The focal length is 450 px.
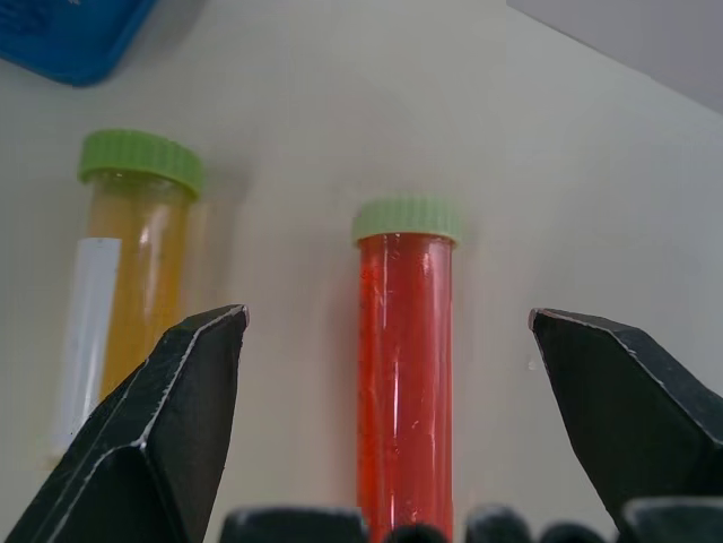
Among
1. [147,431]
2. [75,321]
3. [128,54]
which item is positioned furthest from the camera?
[128,54]

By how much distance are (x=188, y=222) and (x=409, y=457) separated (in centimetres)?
10.5

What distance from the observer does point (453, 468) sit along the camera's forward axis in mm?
153

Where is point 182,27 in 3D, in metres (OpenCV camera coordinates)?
(-0.071, -0.100, 0.181)

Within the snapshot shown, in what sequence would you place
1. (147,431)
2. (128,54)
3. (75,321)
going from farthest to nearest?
(128,54) > (75,321) > (147,431)

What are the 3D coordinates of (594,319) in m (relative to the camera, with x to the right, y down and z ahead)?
(0.047, 0.010, 0.088)

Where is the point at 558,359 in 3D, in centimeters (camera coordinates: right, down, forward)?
(4.1, 1.8, 9.1)

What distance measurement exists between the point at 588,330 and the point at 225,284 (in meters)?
0.12

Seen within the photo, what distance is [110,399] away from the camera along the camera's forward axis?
62 millimetres

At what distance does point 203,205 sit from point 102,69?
64mm

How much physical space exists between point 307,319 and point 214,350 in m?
0.08

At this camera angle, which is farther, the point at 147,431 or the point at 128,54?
the point at 128,54

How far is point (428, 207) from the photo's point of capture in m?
0.15

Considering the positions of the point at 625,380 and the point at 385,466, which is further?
the point at 385,466

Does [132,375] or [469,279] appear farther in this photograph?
[469,279]

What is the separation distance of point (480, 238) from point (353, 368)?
0.233 ft

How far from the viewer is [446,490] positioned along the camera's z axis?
0.14 metres

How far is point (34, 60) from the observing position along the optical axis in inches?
6.26

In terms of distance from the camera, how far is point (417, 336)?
0.467 ft

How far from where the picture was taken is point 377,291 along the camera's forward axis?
0.15 meters

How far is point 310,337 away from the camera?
0.527 ft

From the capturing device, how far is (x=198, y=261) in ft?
0.53

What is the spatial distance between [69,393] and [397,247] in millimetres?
107
